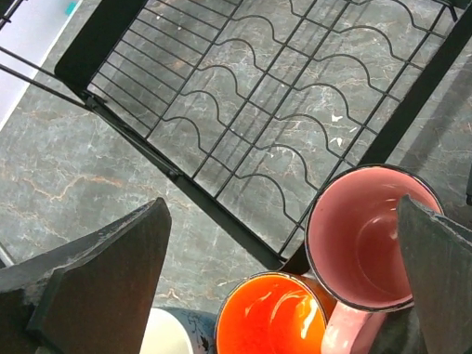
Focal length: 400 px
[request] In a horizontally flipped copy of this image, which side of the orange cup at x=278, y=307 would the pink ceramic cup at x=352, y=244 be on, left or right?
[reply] Left
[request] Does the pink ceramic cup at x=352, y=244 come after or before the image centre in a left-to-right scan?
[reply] After
